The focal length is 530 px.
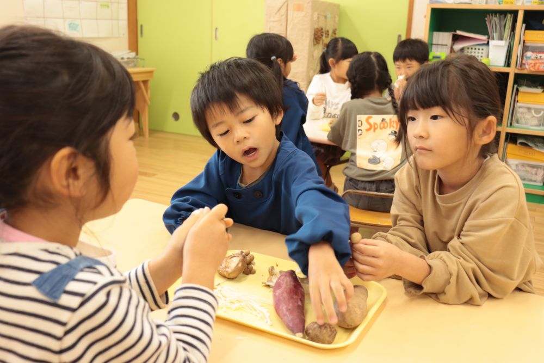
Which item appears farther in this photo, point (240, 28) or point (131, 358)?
point (240, 28)

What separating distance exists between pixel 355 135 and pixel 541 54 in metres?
1.94

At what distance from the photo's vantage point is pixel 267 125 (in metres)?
1.38

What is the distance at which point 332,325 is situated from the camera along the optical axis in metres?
0.91

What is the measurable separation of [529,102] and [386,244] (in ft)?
10.7

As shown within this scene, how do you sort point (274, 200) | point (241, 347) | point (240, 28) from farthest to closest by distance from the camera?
point (240, 28)
point (274, 200)
point (241, 347)

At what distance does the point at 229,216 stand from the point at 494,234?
28.2 inches

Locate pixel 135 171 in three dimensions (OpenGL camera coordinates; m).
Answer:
(-0.18, 0.01, -0.69)

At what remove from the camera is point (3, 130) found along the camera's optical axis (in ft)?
1.83

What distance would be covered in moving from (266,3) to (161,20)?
1.66m

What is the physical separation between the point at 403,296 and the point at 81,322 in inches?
27.2

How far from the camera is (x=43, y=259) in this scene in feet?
1.90

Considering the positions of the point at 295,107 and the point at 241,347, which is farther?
the point at 295,107

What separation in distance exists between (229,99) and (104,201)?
2.38 feet

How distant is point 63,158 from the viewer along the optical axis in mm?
581

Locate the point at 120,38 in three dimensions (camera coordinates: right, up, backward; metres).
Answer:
(-1.60, 1.51, -5.61)

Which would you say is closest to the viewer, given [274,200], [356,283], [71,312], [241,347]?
[71,312]

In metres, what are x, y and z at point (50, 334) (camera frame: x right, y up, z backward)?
(-0.23, -0.16, -0.55)

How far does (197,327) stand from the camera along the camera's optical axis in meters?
0.68

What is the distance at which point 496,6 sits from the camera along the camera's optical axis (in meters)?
3.73

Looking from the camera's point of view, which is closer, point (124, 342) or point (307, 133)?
point (124, 342)

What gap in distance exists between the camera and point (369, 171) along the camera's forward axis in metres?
2.48

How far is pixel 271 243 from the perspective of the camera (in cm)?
132
